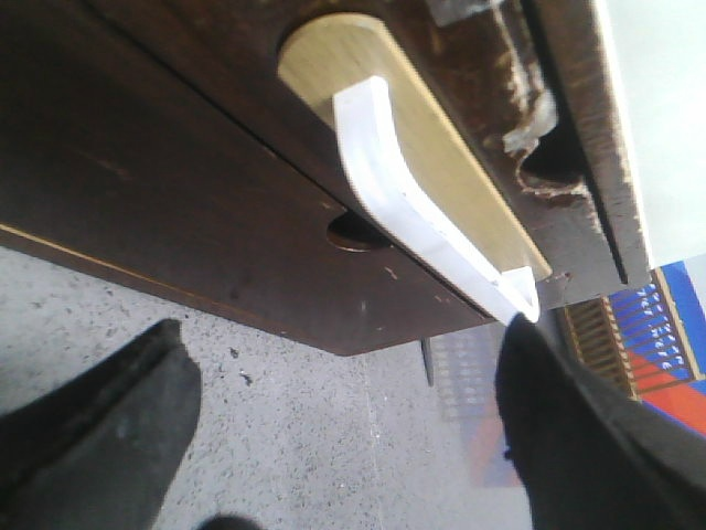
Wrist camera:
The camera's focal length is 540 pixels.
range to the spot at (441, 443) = 500 mm
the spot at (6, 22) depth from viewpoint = 120 mm
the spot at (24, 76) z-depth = 134 mm
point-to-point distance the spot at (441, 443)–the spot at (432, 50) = 438 mm
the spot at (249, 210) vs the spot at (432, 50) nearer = the spot at (432, 50)
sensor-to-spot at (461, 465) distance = 527 mm
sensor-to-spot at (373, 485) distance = 375 mm
